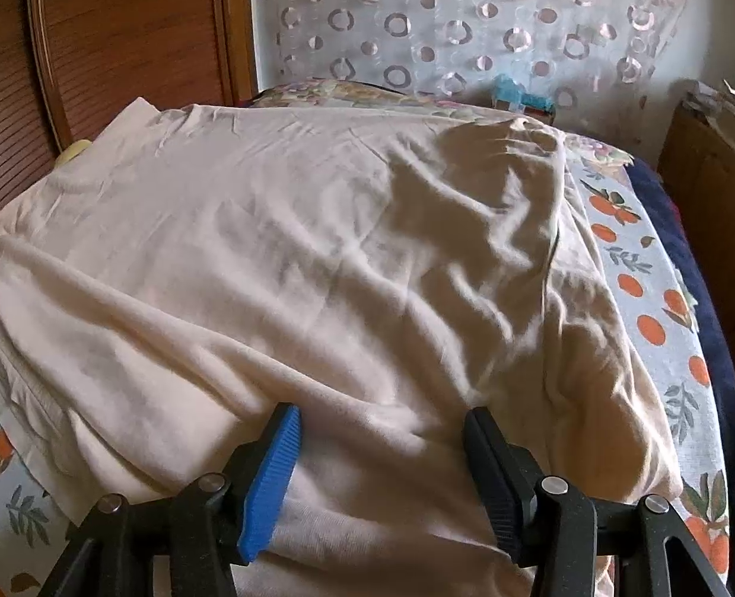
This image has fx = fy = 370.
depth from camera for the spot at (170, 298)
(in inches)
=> The camera is 6.8 in from the spot at (170, 298).
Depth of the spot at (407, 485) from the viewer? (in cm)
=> Roughly 10.3 cm.
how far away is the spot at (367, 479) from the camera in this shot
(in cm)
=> Roughly 10.7 cm.
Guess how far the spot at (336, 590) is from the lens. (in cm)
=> Depth: 8.0 cm.
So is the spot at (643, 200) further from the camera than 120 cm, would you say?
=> no
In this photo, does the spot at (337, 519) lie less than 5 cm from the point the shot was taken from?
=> no
